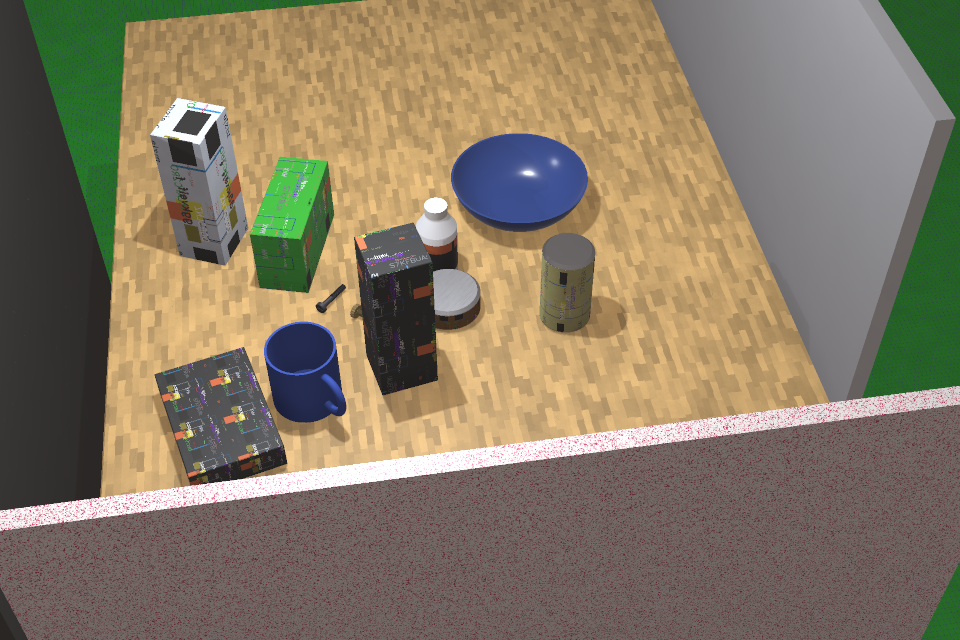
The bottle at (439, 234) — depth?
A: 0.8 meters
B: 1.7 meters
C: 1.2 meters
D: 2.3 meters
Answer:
B
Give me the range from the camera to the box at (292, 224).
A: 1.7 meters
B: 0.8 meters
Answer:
A
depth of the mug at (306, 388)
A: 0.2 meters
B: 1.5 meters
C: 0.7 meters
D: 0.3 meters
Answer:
B
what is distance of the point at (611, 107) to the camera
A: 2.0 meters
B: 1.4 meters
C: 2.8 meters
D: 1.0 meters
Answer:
A
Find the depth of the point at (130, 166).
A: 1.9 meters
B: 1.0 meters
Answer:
A
